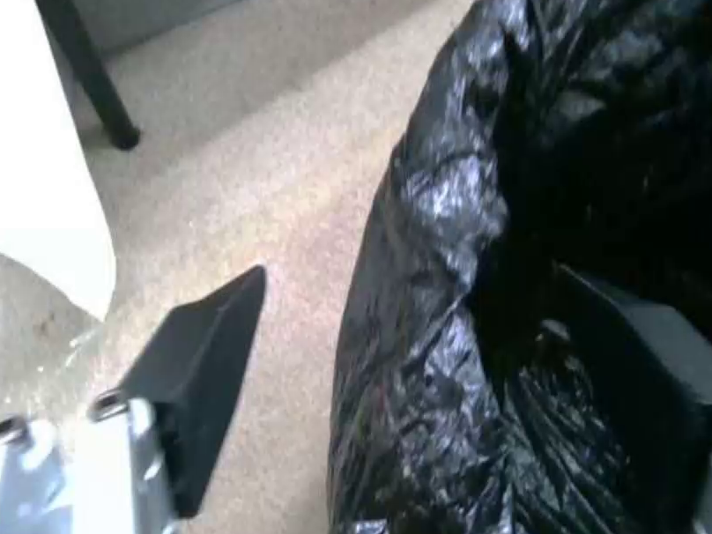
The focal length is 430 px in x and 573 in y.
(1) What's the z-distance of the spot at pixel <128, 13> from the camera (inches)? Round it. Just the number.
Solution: 19
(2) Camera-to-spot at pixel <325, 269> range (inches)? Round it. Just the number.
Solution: 16
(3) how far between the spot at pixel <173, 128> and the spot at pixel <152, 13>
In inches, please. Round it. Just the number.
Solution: 4
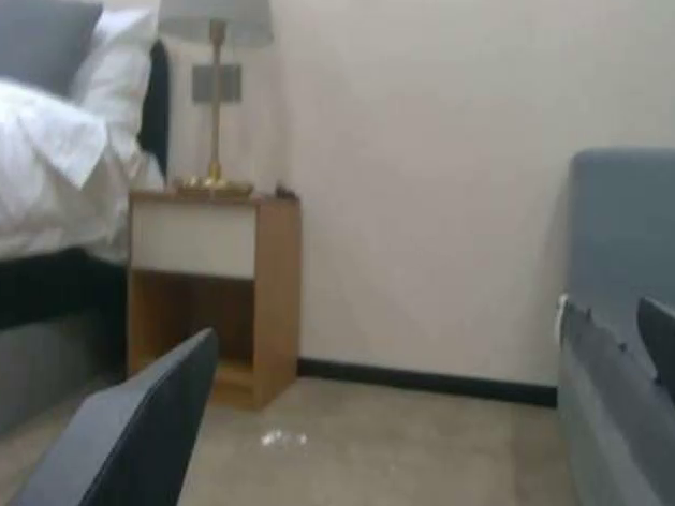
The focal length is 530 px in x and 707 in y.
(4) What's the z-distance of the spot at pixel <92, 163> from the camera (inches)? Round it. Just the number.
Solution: 50
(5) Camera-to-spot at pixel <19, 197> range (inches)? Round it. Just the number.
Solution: 47
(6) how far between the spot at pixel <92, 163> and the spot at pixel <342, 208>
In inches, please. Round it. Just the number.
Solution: 28
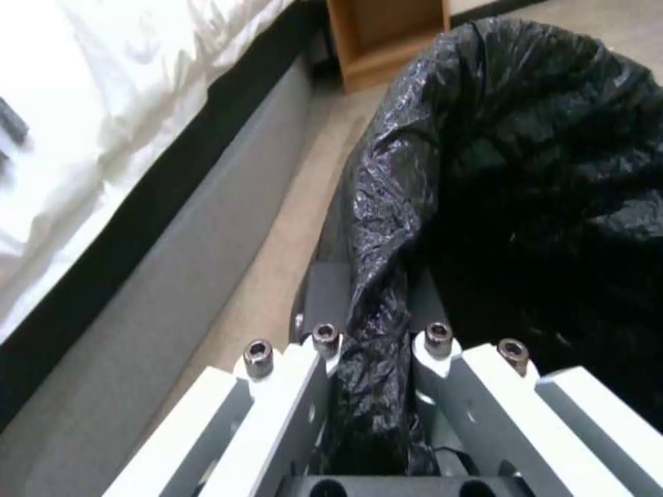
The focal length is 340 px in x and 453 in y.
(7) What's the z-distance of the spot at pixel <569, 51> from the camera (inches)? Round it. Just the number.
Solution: 6
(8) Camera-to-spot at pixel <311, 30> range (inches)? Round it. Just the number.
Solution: 50
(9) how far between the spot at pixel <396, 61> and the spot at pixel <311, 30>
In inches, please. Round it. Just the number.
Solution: 13
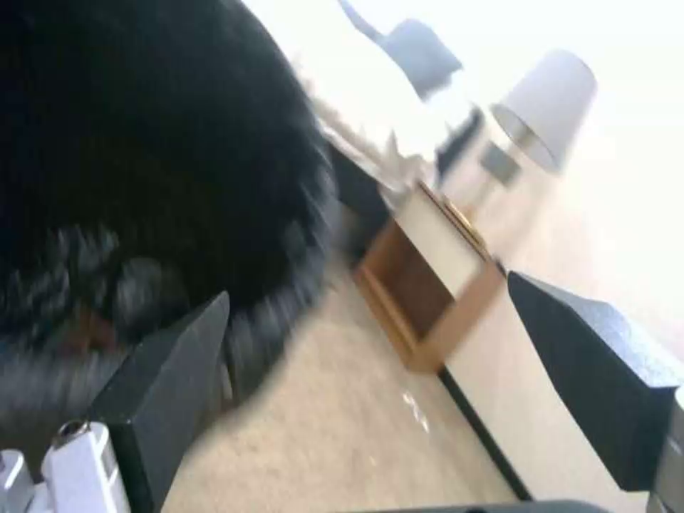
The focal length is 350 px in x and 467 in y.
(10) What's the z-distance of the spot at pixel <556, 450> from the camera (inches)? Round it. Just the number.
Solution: 51
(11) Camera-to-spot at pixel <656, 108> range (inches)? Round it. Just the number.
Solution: 50
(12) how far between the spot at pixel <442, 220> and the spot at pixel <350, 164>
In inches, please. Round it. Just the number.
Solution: 15
